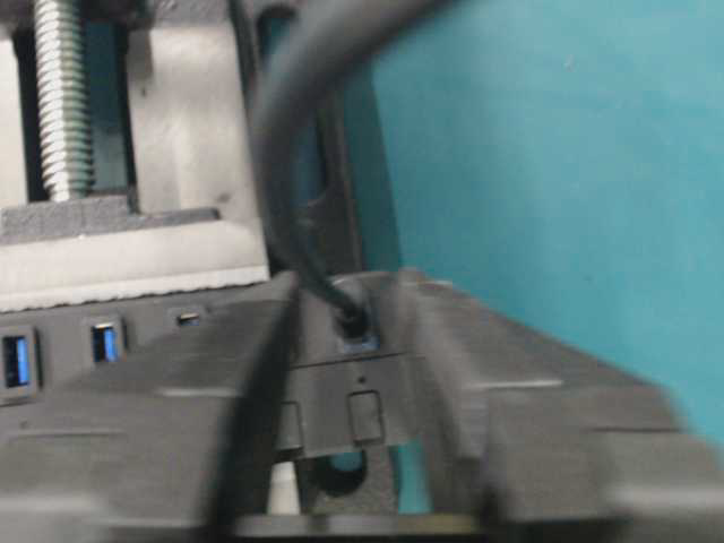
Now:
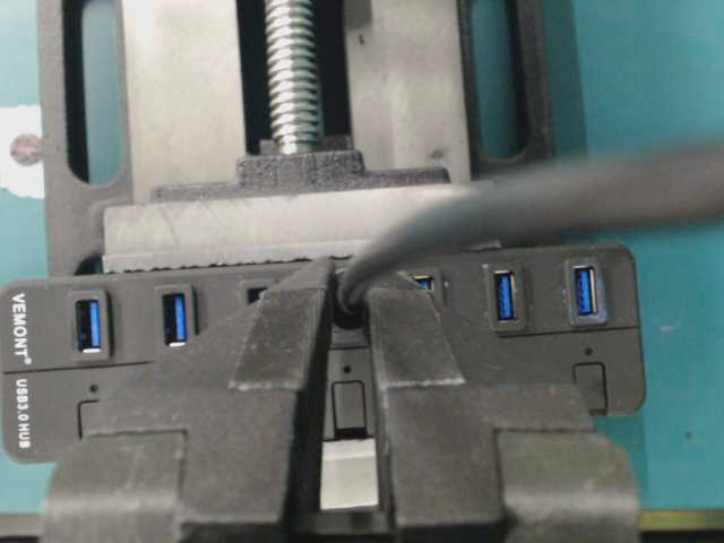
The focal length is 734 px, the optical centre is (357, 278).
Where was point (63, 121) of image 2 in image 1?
out of view
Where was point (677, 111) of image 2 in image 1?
[482, 178]
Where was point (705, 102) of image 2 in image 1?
[507, 168]
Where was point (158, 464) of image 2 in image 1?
on the gripper
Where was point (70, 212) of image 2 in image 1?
out of view
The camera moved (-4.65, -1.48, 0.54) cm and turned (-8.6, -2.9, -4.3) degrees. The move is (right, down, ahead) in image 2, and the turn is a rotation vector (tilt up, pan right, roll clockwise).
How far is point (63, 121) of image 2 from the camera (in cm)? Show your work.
In image 1: out of view, so can't triangulate
Depth by eye ≈ 21.9 cm
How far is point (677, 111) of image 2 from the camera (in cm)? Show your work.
In image 1: (482, 178)
Lens distortion: small
Corrected for the turn = (482, 178) rotated by (8.6, 2.9, 4.3) degrees = (537, 73)
Disparity in x = 537 - 677 = -140 px
Pixels from centre = 537 - 357 = 180 px
Depth = (focal length × move right - pixels from centre × move ahead) / disparity = (734 × (-4.65) - 180 × 0.54) / (-140) = (-3413.1 - 97.2) / (-140) = -3510.3 / (-140) = 25.1 cm
